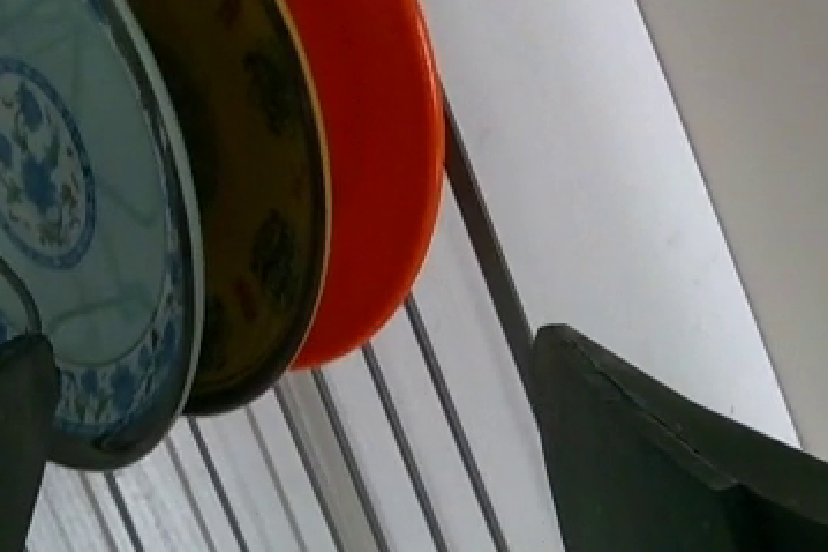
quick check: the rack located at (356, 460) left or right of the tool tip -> right
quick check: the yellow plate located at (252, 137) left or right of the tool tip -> left
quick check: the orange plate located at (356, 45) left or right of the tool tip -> right
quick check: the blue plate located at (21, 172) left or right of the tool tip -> left
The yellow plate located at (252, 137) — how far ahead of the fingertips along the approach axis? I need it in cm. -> 7.2cm
